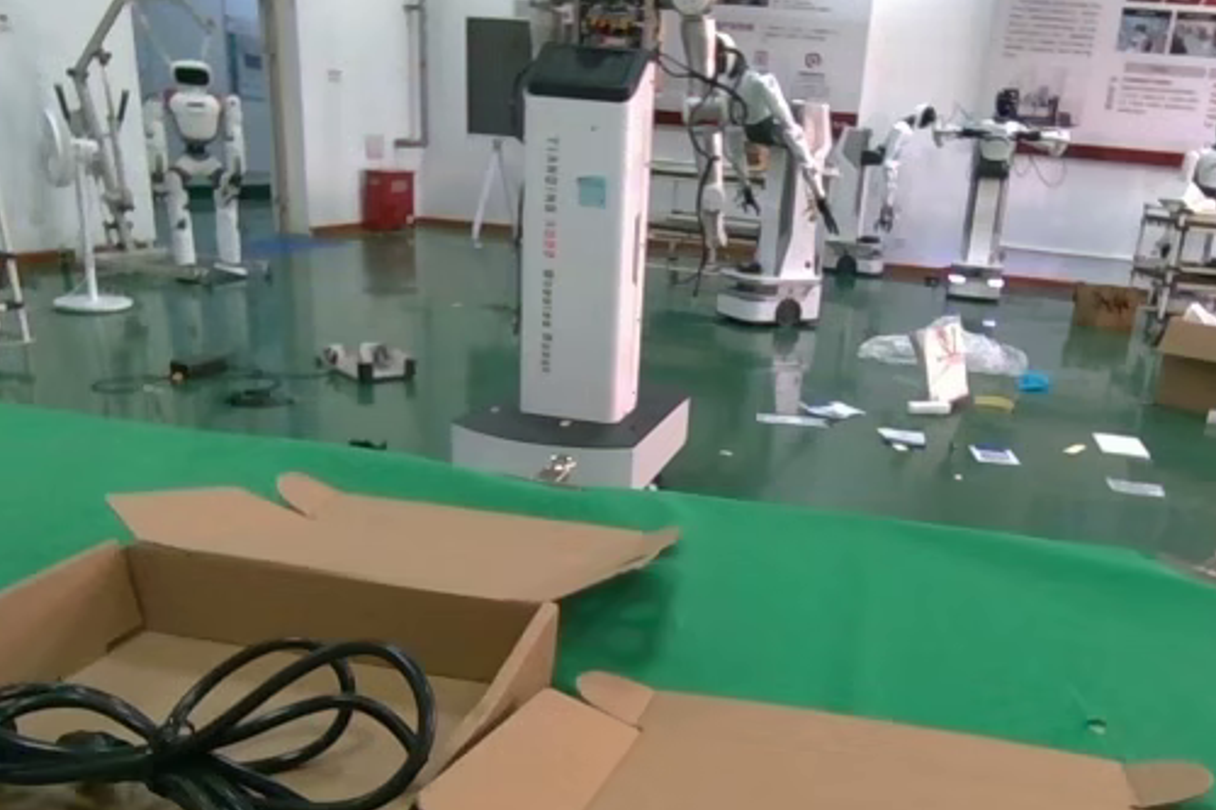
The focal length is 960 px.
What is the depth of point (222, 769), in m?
0.368
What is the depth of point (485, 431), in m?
2.511
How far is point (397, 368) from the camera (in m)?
4.015
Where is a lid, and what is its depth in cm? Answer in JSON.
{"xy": [448, 536], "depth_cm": 65.6}
